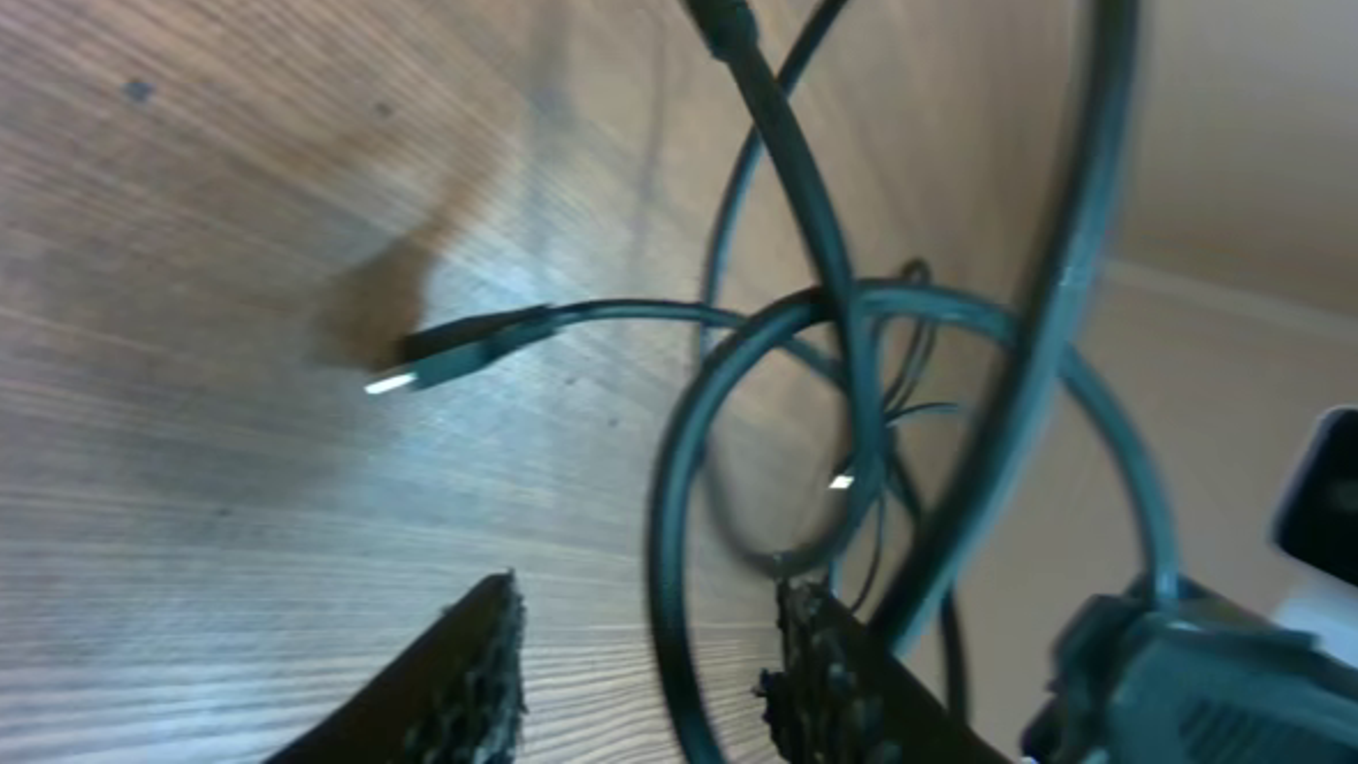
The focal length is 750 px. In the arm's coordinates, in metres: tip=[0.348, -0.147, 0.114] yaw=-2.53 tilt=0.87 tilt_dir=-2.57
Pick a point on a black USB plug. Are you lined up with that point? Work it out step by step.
Black USB plug: at (456, 348)
Where the gripper would land if lowered straight down: (226, 323)
Error right in the picture ≈ 0.059 m
Error up in the picture ≈ -0.031 m
Picture right, in the arm's axes = (cos(yaw), sin(yaw)) = (cos(-2.53), sin(-2.53)) = (-0.819, -0.574)
Picture up, in the arm's axes = (-sin(yaw), cos(yaw)) = (0.574, -0.819)
Move = error right × picture right + error up × picture up = 0.059 × (-0.819, -0.574) + (-0.031) × (0.574, -0.819) = (-0.066, -0.008) m
Target = tip + move = (0.348, -0.147) + (-0.066, -0.008) = (0.282, -0.155) m
Length of the move = √((-0.066)² + (-0.008)²) = 0.066 m
Lined up (within 0.02 m)? 0.066 ≥ 0.02, so no
